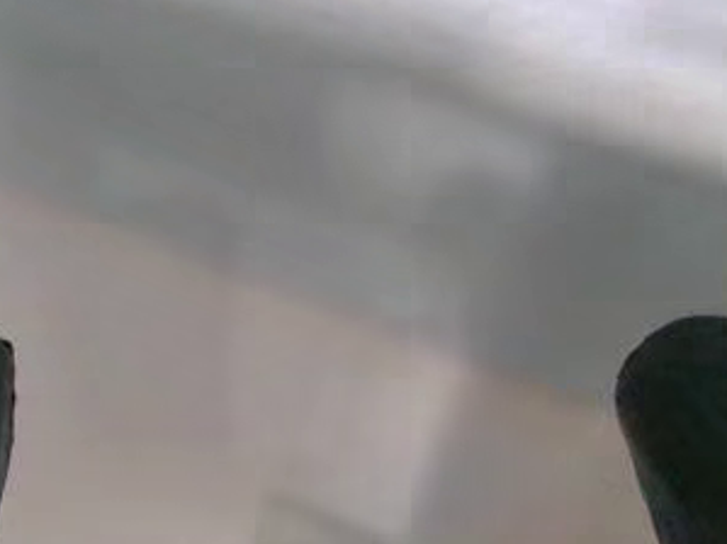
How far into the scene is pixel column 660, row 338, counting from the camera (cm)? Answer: 9.9 centimetres
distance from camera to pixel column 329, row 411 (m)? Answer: 0.178 metres
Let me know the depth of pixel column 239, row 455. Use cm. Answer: 18.7 centimetres
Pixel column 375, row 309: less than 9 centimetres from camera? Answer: no
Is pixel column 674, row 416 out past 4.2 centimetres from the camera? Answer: yes
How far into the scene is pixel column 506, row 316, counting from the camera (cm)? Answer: 15.7 centimetres
